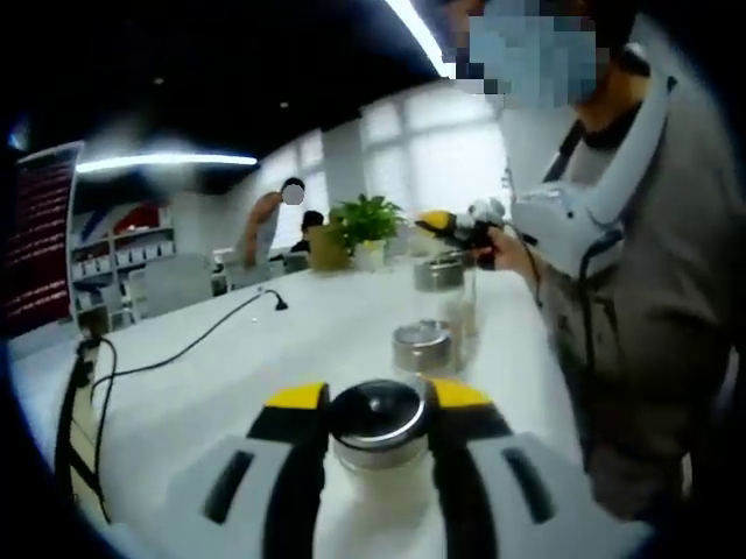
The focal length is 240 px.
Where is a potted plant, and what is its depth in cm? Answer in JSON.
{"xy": [368, 220], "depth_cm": 113.2}
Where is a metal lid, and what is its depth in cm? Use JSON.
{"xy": [423, 344], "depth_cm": 15.3}
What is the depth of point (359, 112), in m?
2.75
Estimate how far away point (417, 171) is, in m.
2.63
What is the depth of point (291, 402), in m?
0.09
